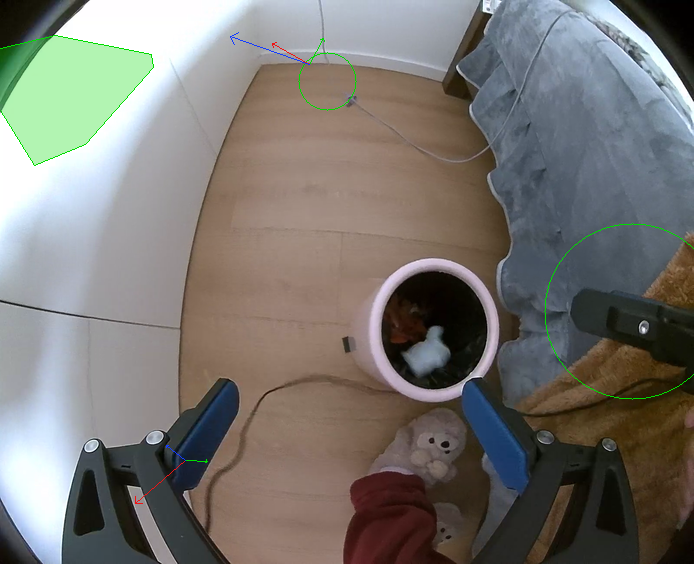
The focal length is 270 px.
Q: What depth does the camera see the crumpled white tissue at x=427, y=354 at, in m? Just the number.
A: 0.400
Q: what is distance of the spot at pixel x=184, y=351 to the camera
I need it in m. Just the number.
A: 0.461
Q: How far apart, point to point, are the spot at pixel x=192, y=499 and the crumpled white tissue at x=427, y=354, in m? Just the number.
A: 0.623
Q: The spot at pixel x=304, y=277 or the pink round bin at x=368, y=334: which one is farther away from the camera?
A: spot at pixel x=304, y=277
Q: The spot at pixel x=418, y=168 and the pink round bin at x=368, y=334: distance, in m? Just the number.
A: 0.482
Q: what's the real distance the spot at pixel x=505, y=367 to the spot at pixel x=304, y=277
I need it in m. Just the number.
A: 0.404
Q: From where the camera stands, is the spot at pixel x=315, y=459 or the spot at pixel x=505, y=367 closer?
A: spot at pixel x=505, y=367
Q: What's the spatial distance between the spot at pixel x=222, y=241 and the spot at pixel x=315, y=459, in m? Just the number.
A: 0.488
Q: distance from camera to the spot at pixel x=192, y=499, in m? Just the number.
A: 0.405
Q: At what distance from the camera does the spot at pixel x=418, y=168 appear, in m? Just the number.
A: 0.575
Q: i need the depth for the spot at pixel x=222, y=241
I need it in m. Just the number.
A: 0.505
